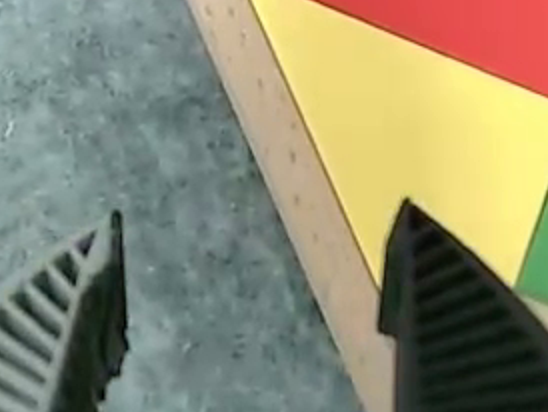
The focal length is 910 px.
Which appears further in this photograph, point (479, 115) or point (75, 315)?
point (479, 115)

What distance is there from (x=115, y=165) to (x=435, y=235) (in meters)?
0.063

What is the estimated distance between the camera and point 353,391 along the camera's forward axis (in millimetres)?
168

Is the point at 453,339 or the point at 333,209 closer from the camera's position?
the point at 453,339

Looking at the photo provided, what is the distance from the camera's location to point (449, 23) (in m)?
0.165

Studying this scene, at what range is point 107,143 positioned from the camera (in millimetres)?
161

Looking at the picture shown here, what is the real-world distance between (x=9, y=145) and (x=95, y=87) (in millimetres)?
18

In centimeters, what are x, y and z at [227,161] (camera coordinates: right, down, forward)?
(-0.8, -0.8, 16.4)

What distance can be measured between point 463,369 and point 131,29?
93mm

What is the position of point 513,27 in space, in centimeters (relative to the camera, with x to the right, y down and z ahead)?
(4.3, -3.2, 16.6)

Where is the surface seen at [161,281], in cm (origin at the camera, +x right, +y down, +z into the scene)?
(-2.0, 1.3, 16.2)

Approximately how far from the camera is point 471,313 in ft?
0.352

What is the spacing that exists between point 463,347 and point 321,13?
0.257 ft

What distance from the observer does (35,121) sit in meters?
0.159

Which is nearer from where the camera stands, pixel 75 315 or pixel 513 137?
pixel 75 315

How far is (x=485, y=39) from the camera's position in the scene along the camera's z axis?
0.166m

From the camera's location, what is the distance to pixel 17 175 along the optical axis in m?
0.158

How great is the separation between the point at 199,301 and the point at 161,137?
3.0 centimetres

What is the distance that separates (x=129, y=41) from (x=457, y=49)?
0.195 ft

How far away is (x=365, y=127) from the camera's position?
0.162 meters

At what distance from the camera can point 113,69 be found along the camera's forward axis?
16.2 centimetres
